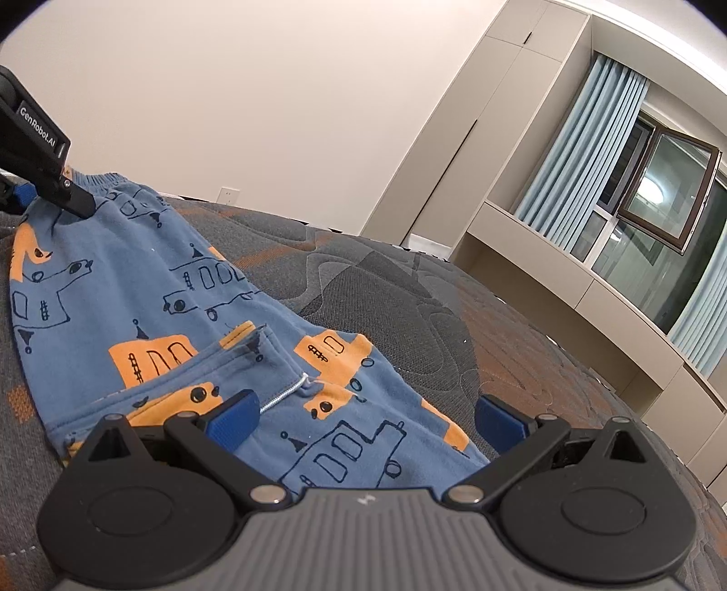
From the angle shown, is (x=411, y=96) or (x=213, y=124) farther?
(x=411, y=96)

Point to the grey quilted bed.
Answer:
(386,309)

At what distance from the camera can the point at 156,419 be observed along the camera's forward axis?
9.5 cm

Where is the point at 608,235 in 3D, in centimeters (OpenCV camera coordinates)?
(162.7, -53.0, 183.5)

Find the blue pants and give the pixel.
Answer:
[136, 291]

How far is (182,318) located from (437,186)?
182.3 centimetres

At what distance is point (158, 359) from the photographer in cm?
11.6

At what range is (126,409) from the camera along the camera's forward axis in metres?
0.09

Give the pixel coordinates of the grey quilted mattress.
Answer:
(409,291)

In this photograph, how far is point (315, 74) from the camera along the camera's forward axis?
1.13m

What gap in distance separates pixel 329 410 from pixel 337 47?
149.6 centimetres

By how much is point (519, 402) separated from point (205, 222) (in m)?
0.39

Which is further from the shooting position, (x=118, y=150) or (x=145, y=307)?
(x=118, y=150)

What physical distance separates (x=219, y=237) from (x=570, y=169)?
86.63 inches

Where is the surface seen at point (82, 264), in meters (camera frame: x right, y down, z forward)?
(-0.168, -0.029, 0.144)

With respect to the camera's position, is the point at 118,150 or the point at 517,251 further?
the point at 517,251

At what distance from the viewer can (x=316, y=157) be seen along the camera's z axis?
144.5cm

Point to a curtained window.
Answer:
(645,182)

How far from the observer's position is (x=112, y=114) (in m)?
0.70

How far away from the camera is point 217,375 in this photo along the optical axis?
0.416 ft

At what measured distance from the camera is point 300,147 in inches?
53.18
